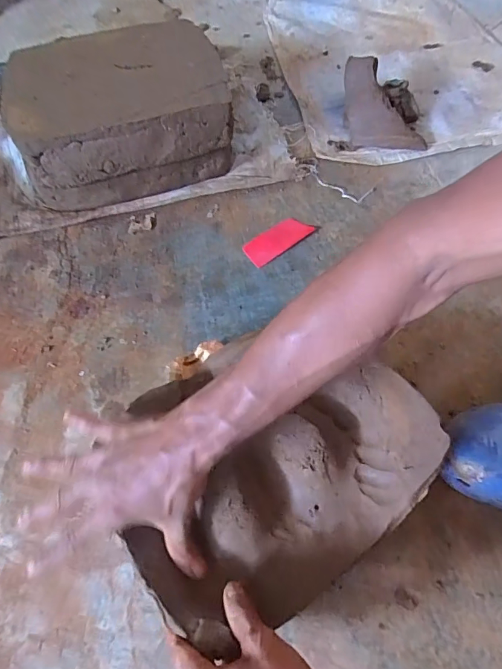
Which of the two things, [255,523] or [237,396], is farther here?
[255,523]

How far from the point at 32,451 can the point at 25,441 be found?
0.054ft

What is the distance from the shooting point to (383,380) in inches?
17.09

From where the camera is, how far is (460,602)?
16.38 inches

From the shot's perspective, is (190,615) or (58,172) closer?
(190,615)

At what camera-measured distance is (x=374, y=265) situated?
0.306 meters

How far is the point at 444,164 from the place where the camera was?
684mm

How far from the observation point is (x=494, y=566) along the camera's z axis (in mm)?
431

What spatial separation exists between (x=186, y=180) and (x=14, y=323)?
0.339 m

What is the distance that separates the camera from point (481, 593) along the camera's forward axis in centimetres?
41.9

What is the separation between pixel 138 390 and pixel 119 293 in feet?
0.497

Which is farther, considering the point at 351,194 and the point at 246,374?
the point at 351,194

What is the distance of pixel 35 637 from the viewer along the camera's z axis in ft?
1.337

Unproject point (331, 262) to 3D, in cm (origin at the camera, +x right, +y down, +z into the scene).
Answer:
(11.8, -10.6, 60.6)

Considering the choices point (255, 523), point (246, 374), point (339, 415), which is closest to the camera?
point (246, 374)

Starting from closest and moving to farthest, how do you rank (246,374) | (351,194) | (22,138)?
(246,374)
(22,138)
(351,194)

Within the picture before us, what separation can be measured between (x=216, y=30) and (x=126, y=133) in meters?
0.561

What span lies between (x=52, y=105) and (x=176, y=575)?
59.7 cm

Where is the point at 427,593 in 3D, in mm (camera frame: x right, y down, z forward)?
(172, 250, 419)

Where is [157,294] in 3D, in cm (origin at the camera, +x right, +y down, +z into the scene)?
(-13.2, -5.8, 58.8)

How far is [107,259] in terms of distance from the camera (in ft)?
2.017

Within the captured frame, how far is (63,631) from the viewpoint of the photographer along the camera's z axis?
0.410 meters

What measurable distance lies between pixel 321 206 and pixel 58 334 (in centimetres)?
43.1
